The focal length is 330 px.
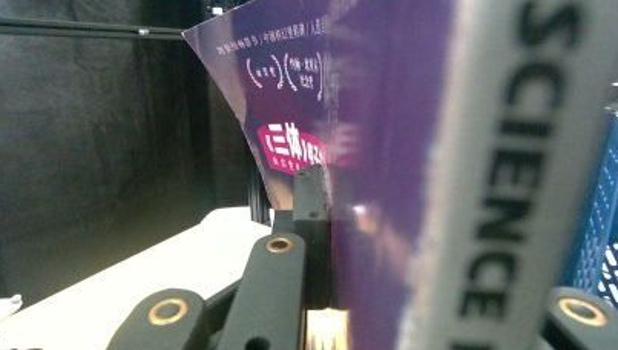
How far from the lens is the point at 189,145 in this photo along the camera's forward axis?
1.474 meters

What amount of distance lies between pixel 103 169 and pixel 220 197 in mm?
590

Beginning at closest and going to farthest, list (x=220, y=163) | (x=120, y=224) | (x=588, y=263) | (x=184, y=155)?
(x=588, y=263), (x=120, y=224), (x=184, y=155), (x=220, y=163)

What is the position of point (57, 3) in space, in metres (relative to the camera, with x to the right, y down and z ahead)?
(-0.779, -0.530, 1.015)

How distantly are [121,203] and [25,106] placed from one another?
446 millimetres

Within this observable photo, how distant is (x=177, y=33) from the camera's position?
1254mm

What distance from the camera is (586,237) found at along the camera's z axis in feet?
1.147

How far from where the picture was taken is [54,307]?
0.484 m

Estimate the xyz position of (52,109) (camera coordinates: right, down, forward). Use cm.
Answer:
(-82.5, -21.0, 105.8)

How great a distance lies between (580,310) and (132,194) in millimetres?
1453

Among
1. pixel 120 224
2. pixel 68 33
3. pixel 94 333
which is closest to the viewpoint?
pixel 94 333

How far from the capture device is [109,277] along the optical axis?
1.801ft

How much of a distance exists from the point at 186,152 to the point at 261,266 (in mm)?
1500

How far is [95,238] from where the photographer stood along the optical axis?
4.068 feet

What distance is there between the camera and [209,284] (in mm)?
523

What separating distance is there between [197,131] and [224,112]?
17.6cm

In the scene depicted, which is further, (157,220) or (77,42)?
(157,220)

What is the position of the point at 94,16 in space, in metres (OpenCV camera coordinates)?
(-0.716, -0.530, 1.094)

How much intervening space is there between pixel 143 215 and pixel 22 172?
431 millimetres

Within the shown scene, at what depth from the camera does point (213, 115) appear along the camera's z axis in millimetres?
1564

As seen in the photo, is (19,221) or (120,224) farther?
(120,224)

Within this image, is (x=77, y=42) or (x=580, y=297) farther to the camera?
(x=77, y=42)

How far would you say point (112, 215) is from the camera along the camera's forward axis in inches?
49.94
